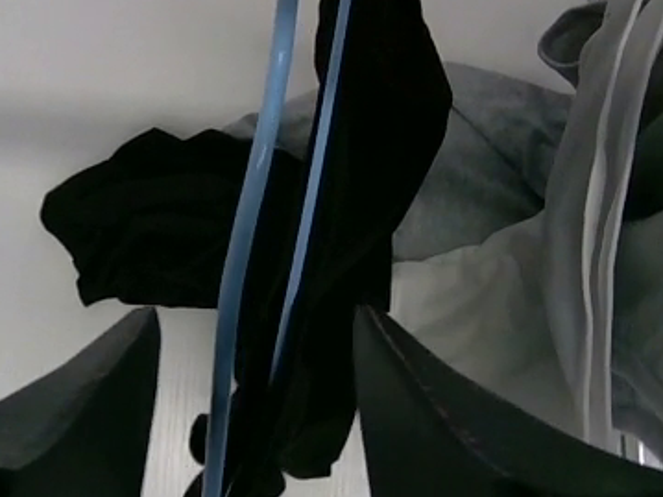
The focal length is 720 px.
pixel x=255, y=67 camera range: 21.8 in
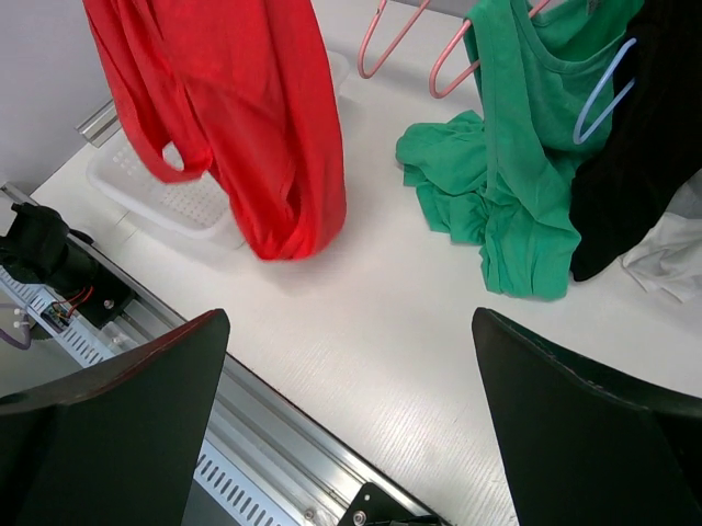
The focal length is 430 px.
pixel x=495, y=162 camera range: 15.9 in
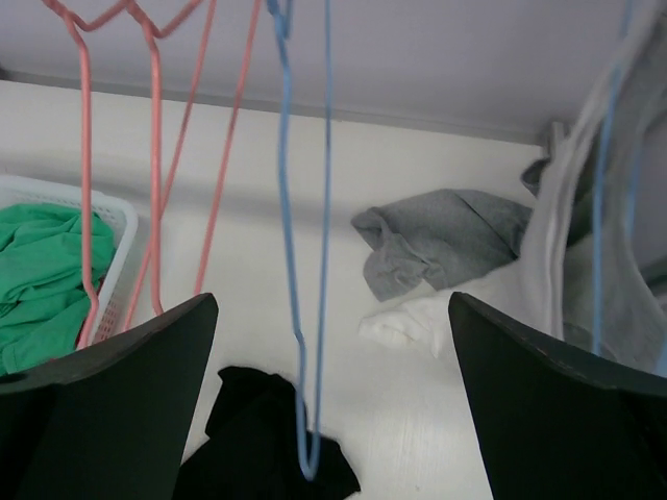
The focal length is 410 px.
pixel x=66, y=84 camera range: 28.6 in
